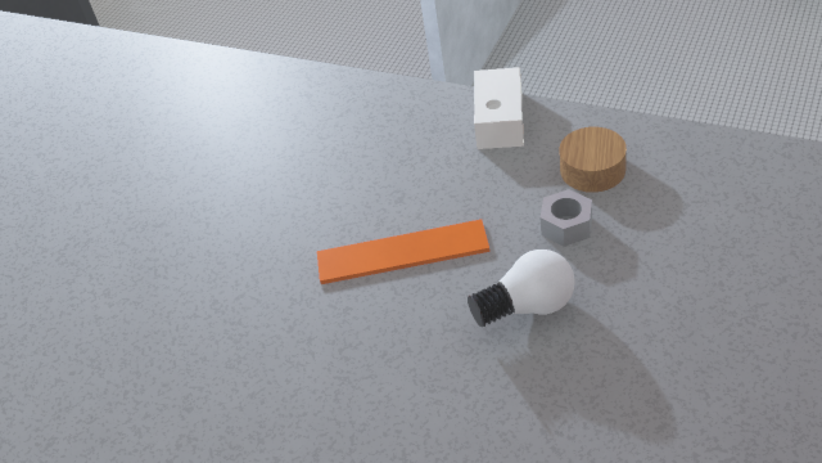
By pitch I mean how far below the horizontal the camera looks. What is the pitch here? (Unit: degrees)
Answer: 45
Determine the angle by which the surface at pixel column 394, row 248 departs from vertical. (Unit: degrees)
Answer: 90
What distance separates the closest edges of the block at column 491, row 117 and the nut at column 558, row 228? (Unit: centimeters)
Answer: 8.6
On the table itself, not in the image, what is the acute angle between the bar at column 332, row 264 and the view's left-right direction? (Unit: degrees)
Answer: 8
